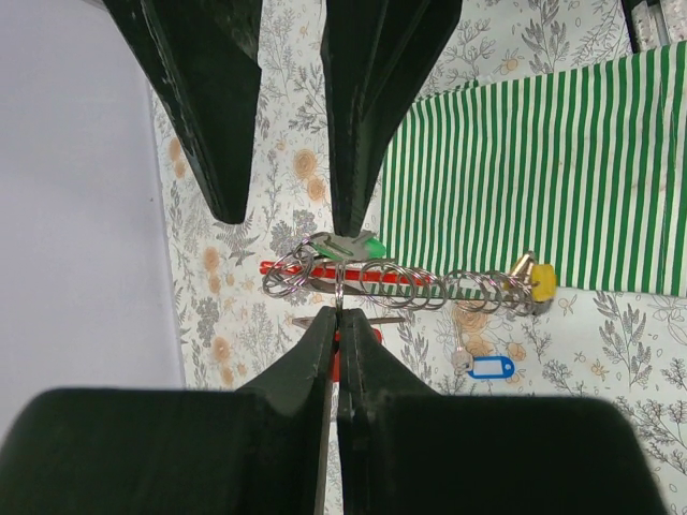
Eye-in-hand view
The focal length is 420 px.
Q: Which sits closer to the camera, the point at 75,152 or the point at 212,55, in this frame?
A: Going with the point at 212,55.
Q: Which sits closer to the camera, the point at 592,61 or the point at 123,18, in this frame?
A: Going with the point at 123,18.
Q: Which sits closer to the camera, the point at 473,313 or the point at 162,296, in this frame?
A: Going with the point at 473,313.
